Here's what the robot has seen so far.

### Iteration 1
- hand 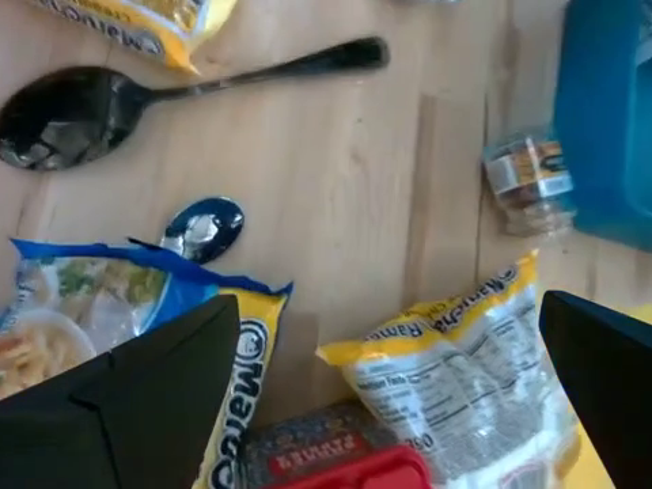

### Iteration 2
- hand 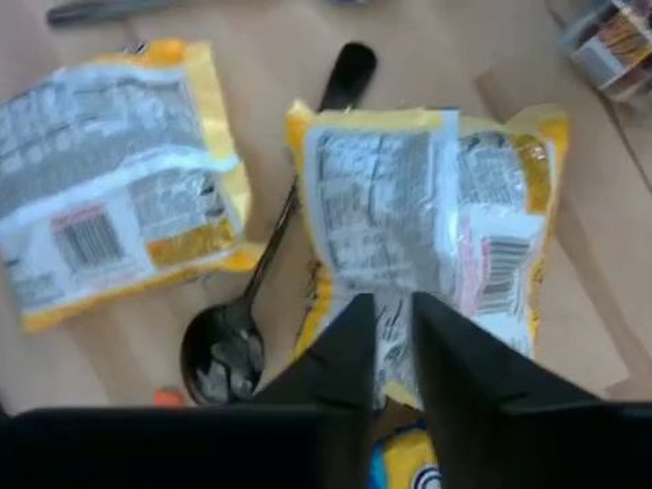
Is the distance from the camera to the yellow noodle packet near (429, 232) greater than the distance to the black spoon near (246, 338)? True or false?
false

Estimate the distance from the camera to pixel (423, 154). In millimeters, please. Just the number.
162

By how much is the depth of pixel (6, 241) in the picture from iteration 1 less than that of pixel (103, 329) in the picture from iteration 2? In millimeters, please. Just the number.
49

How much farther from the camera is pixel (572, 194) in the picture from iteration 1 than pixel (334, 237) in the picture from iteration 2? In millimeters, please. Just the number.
61

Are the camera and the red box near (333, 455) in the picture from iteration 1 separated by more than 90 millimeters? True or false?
true

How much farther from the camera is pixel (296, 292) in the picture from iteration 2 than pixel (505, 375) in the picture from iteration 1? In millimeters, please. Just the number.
37

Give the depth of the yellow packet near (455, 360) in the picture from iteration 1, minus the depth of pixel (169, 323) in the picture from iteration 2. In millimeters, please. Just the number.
-48

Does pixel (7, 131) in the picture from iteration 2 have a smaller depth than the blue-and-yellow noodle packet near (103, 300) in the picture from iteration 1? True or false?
false

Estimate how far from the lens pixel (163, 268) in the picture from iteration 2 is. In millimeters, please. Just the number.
205

